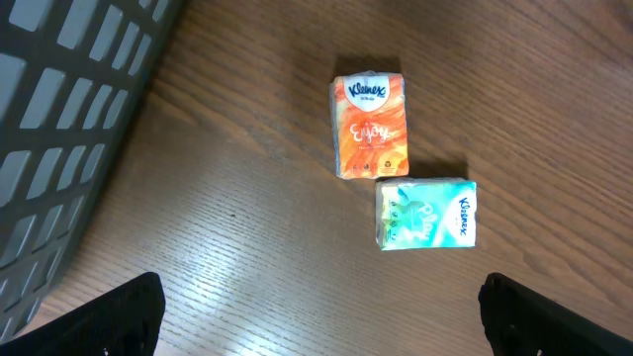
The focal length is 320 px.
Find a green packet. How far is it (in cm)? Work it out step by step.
Location: (425, 207)
Endpoints: (377, 214), (474, 214)
Span in the image = 474 - 377 = 97 px
Real span ≈ 7.3 cm
Distance from the camera = focal length · real span / span in the image = 320 · 7.3 / 97 = 24.1 cm
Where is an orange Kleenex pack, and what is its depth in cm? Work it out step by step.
Location: (368, 93)
Endpoints: (366, 72), (372, 178)
Span in the image = √((372 - 366)² + (178 - 72)²) = 106 px
Real span ≈ 7.6 cm
Distance from the camera = focal length · real span / span in the image = 320 · 7.6 / 106 = 22.9 cm
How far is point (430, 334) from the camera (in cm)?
28.2
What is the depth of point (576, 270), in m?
0.288
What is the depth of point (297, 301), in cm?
26.9
